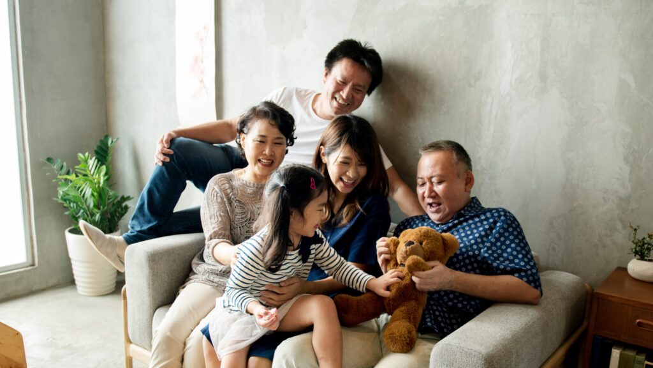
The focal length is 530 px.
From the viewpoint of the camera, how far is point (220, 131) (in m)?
2.72

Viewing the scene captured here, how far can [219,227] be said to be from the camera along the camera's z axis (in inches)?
83.4

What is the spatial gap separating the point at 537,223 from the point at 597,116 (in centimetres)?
47

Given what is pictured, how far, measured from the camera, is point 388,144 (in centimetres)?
256

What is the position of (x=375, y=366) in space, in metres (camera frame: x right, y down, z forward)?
(0.15, 0.56, 1.63)

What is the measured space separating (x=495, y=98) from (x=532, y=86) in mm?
152

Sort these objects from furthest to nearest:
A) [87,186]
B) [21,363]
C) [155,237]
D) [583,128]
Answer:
1. [87,186]
2. [155,237]
3. [583,128]
4. [21,363]

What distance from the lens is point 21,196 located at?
3.59 metres

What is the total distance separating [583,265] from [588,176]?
0.35m

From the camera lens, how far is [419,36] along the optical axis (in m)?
2.38

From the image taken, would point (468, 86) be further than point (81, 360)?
No

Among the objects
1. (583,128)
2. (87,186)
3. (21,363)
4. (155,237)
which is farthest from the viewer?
(87,186)

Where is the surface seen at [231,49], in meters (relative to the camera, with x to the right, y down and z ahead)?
(-0.55, -0.79, 3.12)

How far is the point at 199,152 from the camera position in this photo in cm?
260

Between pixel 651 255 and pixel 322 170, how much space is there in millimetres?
1275

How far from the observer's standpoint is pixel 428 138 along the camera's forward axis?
7.90 feet

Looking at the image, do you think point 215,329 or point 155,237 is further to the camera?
point 155,237

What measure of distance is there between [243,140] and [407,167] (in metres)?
0.78

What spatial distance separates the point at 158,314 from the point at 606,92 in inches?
76.2

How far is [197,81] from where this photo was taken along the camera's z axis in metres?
3.27

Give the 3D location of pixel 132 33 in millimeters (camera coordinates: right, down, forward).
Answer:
(-1326, -1029, 3648)

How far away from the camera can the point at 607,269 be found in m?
2.03
